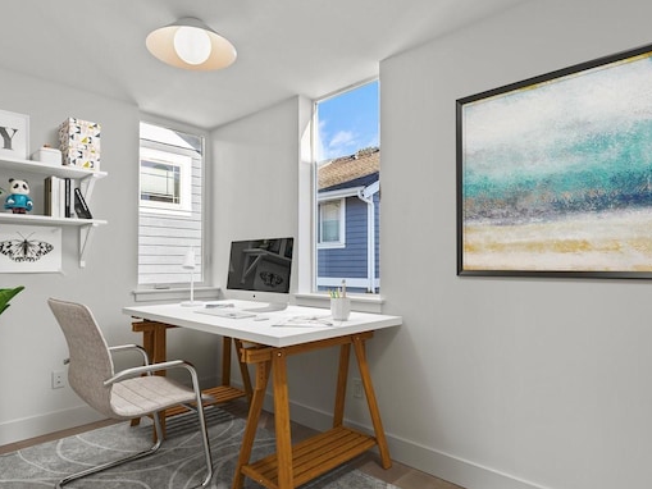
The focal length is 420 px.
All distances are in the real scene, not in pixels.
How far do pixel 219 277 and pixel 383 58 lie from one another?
85.5 inches

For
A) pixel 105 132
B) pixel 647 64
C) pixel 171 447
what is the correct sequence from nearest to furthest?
pixel 647 64 → pixel 171 447 → pixel 105 132

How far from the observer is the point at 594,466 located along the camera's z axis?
66.4 inches

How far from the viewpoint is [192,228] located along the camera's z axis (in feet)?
12.0

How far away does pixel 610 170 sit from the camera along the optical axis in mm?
1697

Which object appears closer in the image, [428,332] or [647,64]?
[647,64]

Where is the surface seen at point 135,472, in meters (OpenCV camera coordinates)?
(-0.98, 1.17, 2.11)

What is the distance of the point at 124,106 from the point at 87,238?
1013 millimetres

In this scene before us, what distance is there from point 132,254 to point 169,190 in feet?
2.25

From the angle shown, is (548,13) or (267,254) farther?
(267,254)

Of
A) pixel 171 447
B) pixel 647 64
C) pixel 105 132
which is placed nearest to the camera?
pixel 647 64

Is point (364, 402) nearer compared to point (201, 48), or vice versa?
point (201, 48)

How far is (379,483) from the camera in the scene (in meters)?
2.04

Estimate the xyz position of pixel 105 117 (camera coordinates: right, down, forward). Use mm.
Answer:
(-1547, -890, 3000)

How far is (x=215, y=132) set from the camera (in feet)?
12.2

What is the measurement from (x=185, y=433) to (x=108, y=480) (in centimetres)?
61

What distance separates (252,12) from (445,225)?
1.39 m

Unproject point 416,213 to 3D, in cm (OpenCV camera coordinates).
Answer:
(49, -17, 230)

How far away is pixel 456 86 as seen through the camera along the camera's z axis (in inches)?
85.9

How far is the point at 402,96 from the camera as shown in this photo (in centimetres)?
241

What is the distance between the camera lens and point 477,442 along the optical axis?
2.01 m

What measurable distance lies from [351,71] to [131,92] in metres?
1.51

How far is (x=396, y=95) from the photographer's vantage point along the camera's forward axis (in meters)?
2.44
